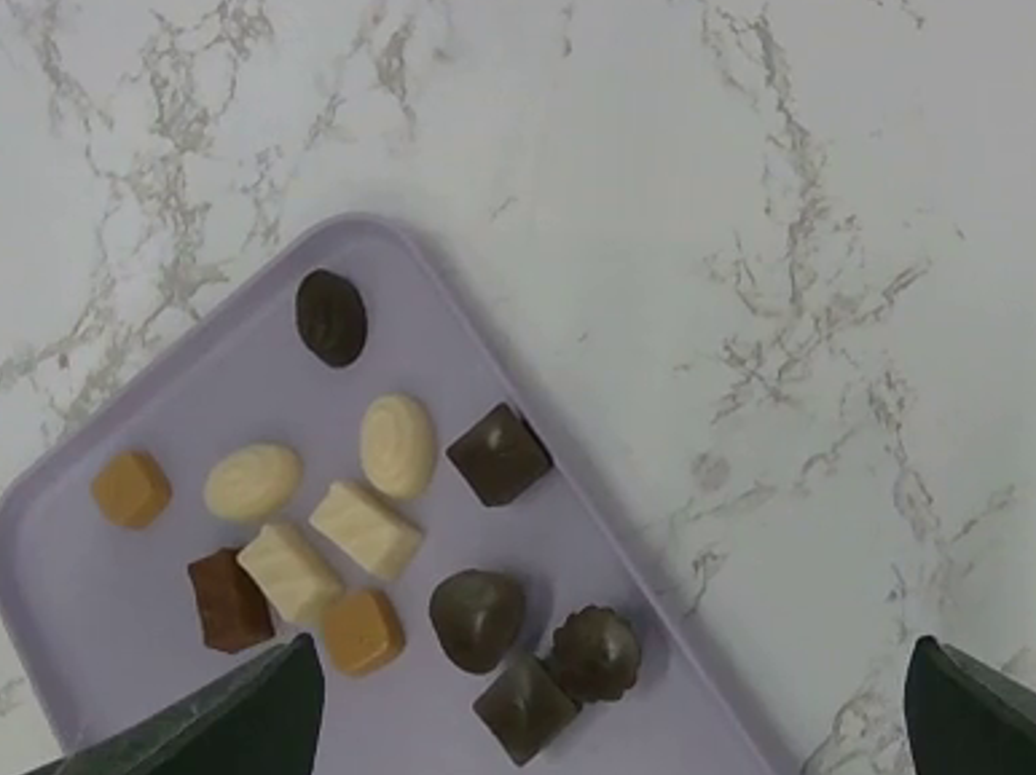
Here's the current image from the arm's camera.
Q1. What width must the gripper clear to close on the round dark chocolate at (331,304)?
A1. approx. 0.027 metres

